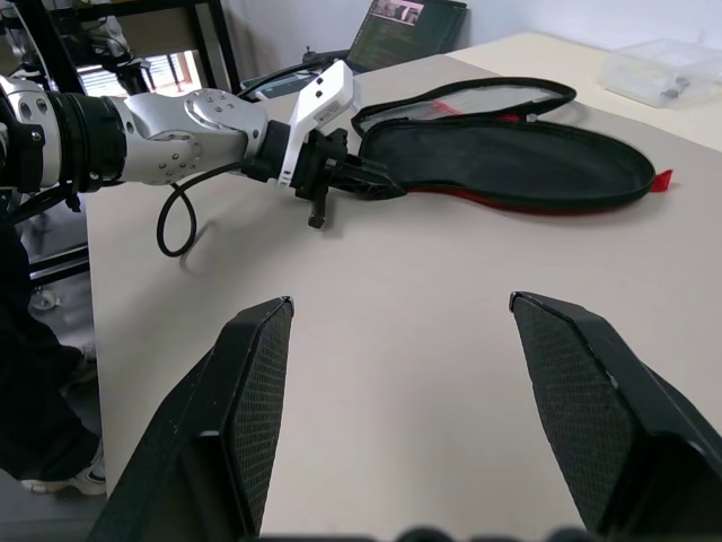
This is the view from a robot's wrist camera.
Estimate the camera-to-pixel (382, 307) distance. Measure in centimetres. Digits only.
32.1
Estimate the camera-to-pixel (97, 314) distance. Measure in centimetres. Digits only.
34.7
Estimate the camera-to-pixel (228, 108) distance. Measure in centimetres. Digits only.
36.2
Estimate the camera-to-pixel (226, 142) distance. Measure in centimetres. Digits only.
35.9
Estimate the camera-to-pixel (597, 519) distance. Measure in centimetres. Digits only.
6.9
